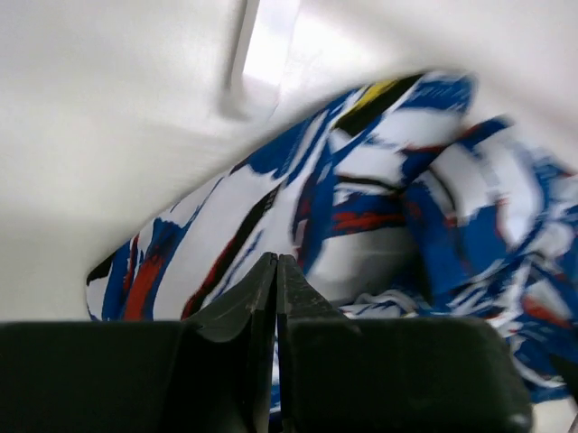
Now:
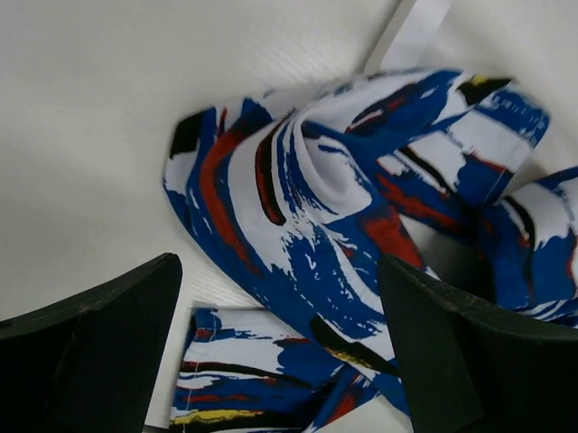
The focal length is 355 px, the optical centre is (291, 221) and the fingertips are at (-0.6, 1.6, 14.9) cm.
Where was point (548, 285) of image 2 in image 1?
[482, 253]
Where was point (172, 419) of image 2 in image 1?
out of view
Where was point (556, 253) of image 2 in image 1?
[487, 220]
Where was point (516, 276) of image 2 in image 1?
[449, 256]
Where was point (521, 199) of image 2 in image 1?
[445, 169]
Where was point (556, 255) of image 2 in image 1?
[487, 223]
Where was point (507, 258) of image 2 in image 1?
[436, 241]
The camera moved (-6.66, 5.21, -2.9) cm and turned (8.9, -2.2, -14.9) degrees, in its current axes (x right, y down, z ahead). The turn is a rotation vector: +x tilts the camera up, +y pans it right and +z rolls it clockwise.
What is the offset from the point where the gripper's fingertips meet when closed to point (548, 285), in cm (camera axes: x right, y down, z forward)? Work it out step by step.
Match in image 1: (482, 253)
Lens distortion: small
With the camera's turn undone = (482, 253) rotated by (-8.9, 2.2, 14.9) degrees = (485, 364)
Parallax in y = 364 - 285 = 79 px
Pixels from centre = 364 - 221 = 143 px
Depth = (focal length * move down - pixels from centre * move ahead) / parallax = (355 * 5.21 - 143 * (-2.9)) / 79 = (1849.55 - (-414.7)) / 79 = 2264.25 / 79 = 28.7 cm
Right of the camera ≈ 21.1 cm
Down from the camera ≈ 5.2 cm
Offset = (right, down, depth) - fingertips = (21.1, 5.2, 28.7) - (-0.6, 1.6, 14.9) = (21.7, 3.6, 13.8) cm
Would the fingertips close on that exact spot? no
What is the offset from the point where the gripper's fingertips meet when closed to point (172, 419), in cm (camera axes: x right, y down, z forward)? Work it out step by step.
Match in image 1: out of view, so can't triangulate
Estimated depth ≈ 30.5 cm
Right of the camera ≈ -10.4 cm
Down from the camera ≈ 17.3 cm
Offset = (right, down, depth) - fingertips = (-10.4, 17.3, 30.5) - (-0.6, 1.6, 14.9) = (-9.8, 15.7, 15.6) cm
Would the fingertips close on that exact spot? no
